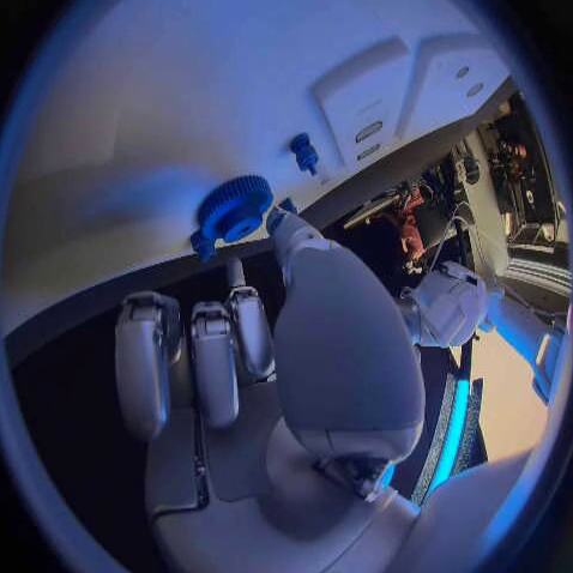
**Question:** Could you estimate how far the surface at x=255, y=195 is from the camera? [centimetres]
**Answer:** The depth is 10.8 cm.

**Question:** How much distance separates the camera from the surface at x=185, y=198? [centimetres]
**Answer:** It's roughly 8.0 cm from the lens.

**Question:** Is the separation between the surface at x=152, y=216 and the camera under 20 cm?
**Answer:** yep

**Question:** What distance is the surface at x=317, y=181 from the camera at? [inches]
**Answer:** Maybe 6.5 in.

